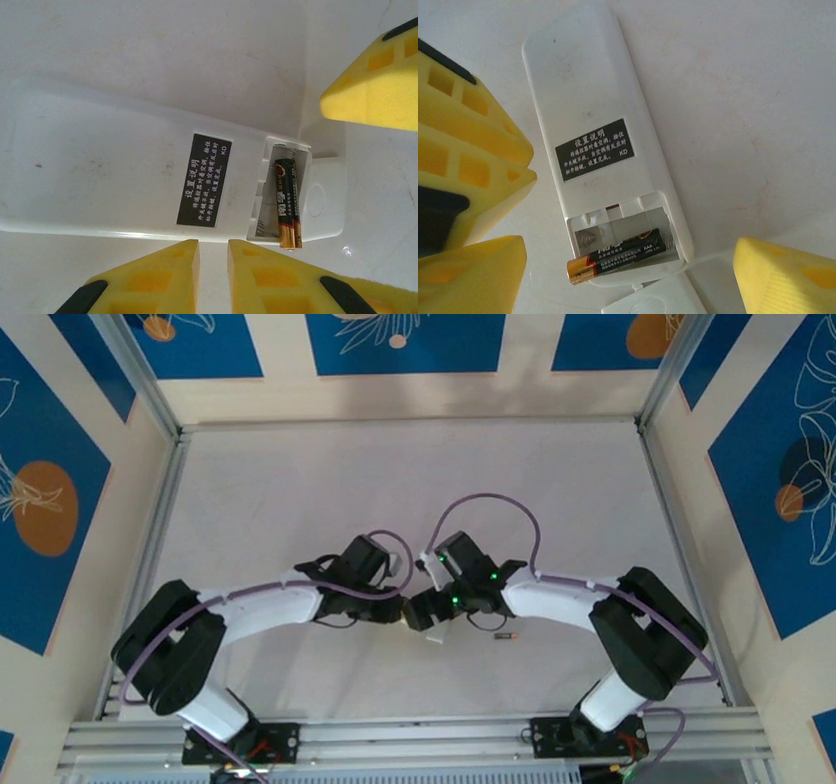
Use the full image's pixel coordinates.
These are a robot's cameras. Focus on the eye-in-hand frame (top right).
In the tool frame, the up-or-down offset from the tool line to the loose white battery cover at column 646, row 303 is 4.1 centimetres down.
Pointing the fingers straight at the white remote control at column 588, row 98 calls for a shift of 1.9 centimetres to the left and 4.3 centimetres up.
In the gripper's forward direction, the gap from the tips to the loose white battery cover at column 646, row 303 measures 0.6 centimetres.
